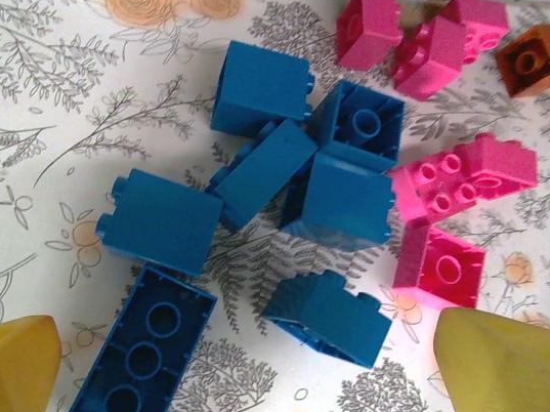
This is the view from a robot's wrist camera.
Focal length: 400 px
(1) If we only count the gripper's forward direction, how far is the pink brick at column 369, row 32 from the fingertips (cm)?
Solution: 14.3 centimetres
(2) Which side of the fingers is the pink brick at column 369, row 32 on, and how far over (cm)?
Solution: 6.3 centimetres right
(3) what's the forward distance to the blue brick at column 127, row 390 from the fingertips along the gripper's axis
Report lengths in cm.
Solution: 2.8 centimetres
(4) You're looking through the wrist camera. How would you move to aim straight at the blue brick at column 127, row 390 (cm)?
Solution: 4.3 centimetres left, 5.8 centimetres down
